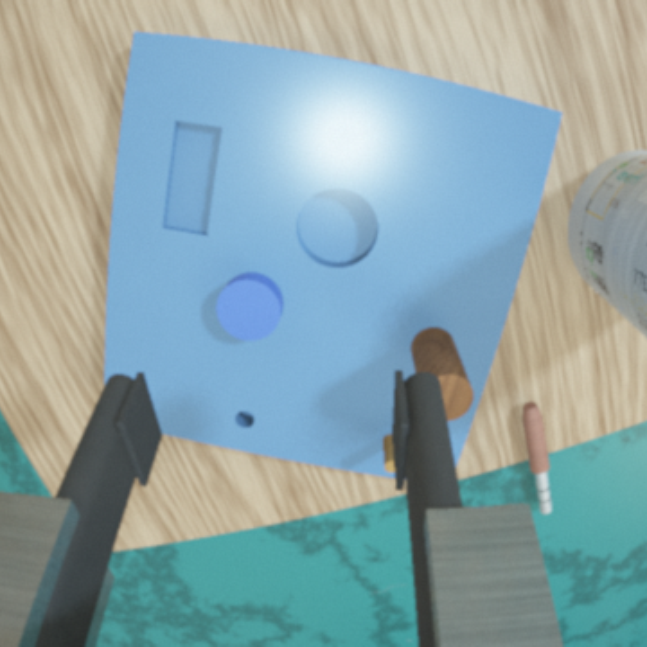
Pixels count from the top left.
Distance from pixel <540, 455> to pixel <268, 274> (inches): 6.0 in
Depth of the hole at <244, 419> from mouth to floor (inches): 0.4 in
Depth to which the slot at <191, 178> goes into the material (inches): 0.2 in
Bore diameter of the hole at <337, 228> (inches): 1.2 in
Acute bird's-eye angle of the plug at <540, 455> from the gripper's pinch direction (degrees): 74°
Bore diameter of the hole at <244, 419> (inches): 0.3 in
